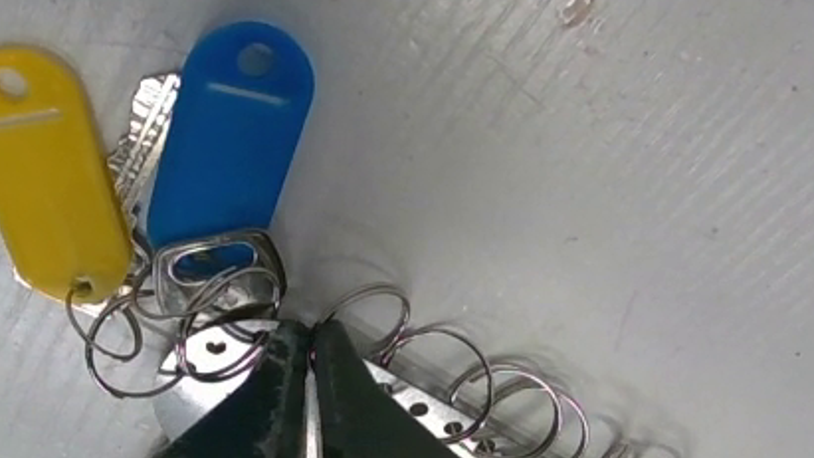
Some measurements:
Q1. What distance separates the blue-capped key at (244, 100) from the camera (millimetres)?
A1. The camera is 129 mm from the blue-capped key at (244, 100).

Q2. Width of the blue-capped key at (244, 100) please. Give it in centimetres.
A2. It measures about 2.1 cm.

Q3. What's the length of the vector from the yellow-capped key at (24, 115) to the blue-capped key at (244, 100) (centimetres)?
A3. Somewhere around 3.7 cm.

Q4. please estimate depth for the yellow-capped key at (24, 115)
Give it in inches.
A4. About 5.1 in.

